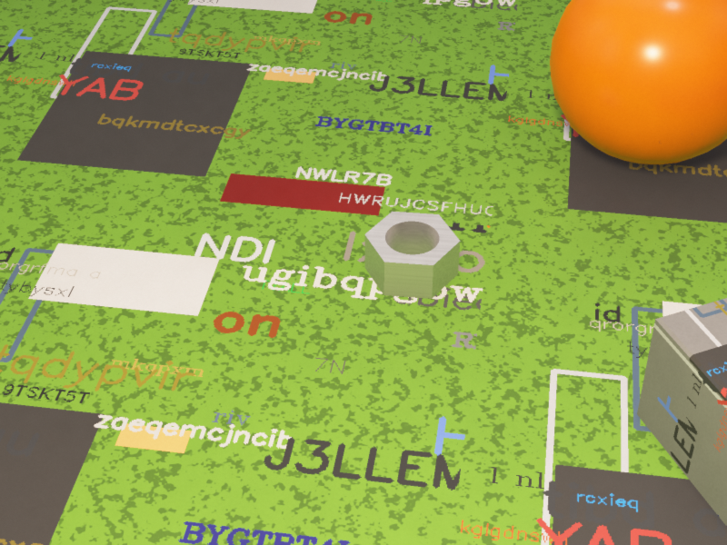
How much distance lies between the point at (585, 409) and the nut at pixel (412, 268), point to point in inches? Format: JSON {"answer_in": 2.7}
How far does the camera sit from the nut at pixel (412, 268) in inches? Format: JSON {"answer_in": 15.3}
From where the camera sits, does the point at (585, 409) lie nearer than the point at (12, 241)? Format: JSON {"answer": true}
